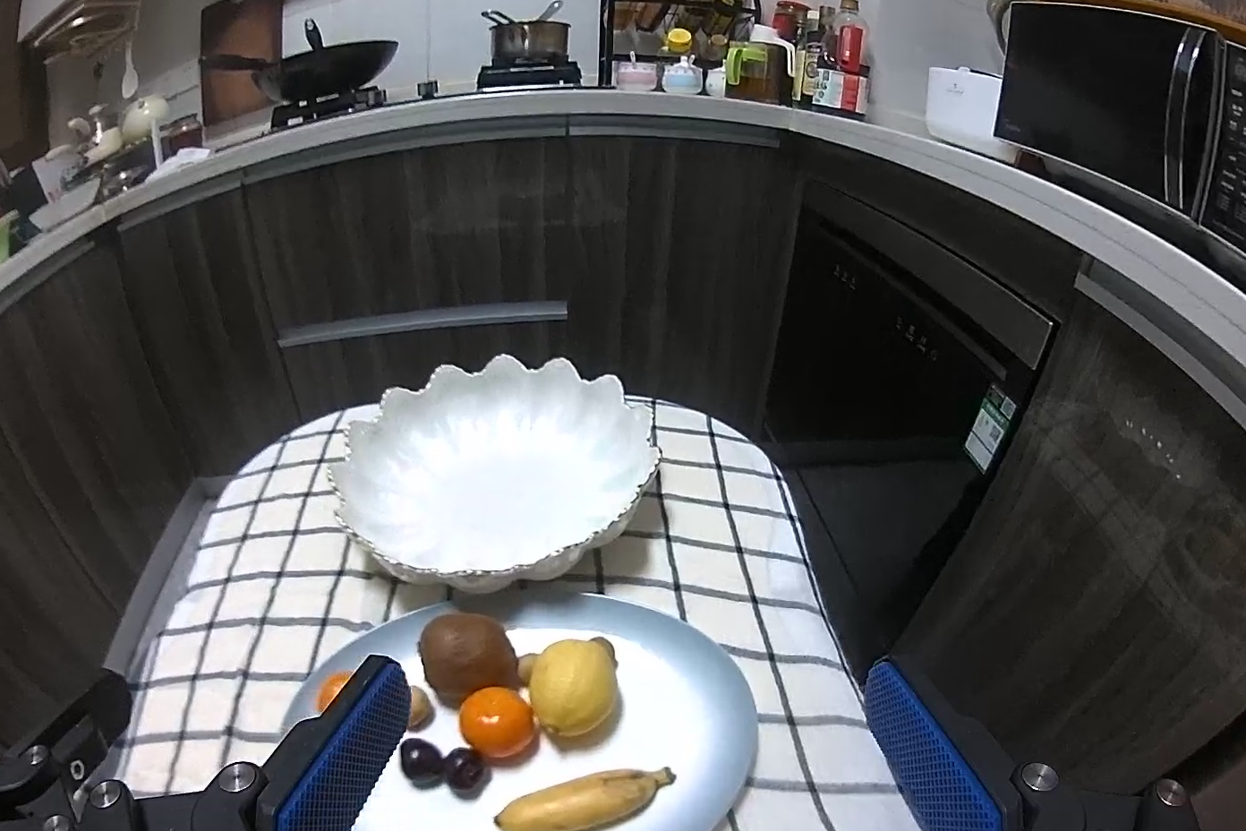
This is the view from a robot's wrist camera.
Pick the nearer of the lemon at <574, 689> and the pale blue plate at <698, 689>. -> lemon
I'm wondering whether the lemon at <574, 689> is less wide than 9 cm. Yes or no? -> Yes
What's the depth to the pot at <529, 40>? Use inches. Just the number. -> 31.3
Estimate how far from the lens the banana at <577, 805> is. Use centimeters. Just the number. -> 27.2
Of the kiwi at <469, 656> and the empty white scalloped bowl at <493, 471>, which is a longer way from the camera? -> empty white scalloped bowl
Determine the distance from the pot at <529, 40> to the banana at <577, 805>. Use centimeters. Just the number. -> 120.2
